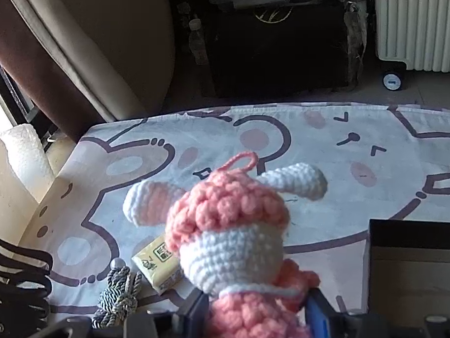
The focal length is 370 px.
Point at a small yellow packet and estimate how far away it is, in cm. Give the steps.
Position in the image: (155, 266)
Opposite edges: (145, 245), (175, 285)
Size in the image = √((175 − 145)² + (285 − 245)²) = 50 px
Physical size ≈ 5.9 cm
Depth = focal length × physical size ÷ size in the image = 370 × 5.9 ÷ 50 = 43.7 cm
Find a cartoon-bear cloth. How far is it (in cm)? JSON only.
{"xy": [424, 179], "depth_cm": 45.8}
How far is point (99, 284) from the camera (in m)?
0.43
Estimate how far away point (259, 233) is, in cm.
13.2
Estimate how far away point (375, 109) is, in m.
0.56
